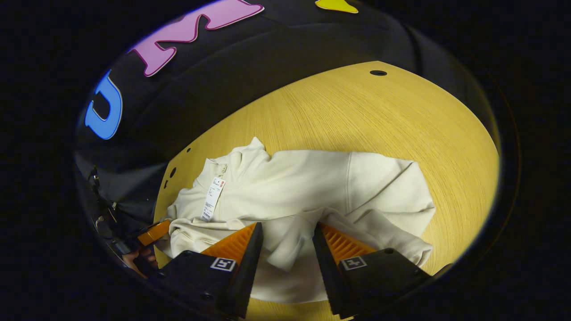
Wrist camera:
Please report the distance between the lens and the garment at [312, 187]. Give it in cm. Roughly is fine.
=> Around 19 cm.
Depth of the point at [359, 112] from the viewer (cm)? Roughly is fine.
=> The point at [359, 112] sits about 24 cm away.
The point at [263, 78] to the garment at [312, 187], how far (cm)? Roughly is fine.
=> About 42 cm.
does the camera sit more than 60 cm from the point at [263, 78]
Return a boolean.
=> False
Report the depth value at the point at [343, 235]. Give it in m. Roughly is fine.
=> 0.10 m from the camera.
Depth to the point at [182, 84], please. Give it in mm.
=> Estimated at 280 mm.
